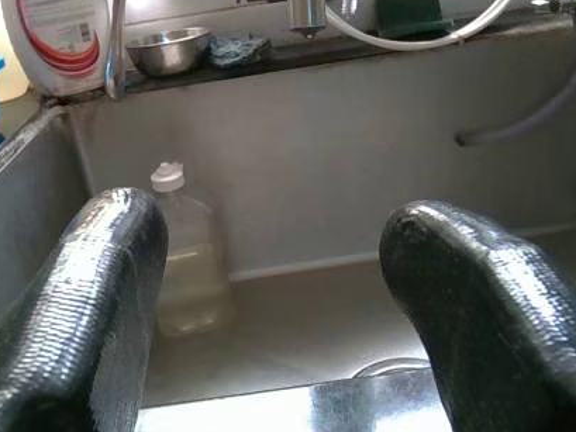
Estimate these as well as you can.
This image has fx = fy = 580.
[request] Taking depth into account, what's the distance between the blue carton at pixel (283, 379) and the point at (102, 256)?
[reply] not in this picture
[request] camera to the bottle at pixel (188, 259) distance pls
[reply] 52.9 centimetres
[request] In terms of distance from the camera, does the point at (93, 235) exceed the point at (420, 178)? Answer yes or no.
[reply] no
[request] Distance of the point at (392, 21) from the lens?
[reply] 55.1 centimetres
